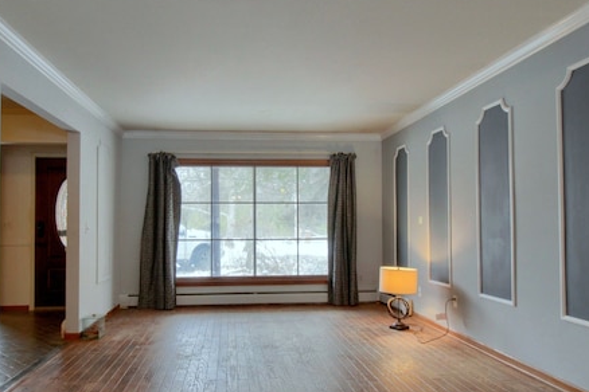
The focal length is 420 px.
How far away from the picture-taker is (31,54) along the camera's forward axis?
10.5ft

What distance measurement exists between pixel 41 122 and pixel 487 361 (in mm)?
5652

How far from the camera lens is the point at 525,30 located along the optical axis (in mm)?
3226

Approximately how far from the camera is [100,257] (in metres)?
4.88

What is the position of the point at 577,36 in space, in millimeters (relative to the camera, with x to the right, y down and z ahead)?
(1899, -1066, 3058)

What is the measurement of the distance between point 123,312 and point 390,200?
4.08m

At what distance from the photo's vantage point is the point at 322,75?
3963mm

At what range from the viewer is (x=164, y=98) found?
4510mm

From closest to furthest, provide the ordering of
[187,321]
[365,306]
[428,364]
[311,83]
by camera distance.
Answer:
[428,364] → [311,83] → [187,321] → [365,306]

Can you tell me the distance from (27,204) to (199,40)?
4.19m

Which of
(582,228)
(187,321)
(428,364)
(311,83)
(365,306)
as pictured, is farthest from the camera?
(365,306)

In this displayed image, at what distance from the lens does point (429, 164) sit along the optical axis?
507 cm

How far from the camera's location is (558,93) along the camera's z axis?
10.4 feet

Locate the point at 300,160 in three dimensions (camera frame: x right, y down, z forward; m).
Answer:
(0.07, -0.52, 6.34)

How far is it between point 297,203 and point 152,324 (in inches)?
109

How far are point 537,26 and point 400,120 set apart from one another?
103 inches

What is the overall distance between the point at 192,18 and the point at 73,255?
9.08 ft

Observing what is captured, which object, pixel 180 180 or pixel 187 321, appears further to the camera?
pixel 180 180

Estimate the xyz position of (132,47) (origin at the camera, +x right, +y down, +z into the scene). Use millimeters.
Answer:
(-1274, -1155, 3242)

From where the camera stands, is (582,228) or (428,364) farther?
(428,364)

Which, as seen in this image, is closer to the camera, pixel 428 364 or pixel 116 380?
pixel 116 380

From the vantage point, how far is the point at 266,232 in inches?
247

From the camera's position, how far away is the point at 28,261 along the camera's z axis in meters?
5.58
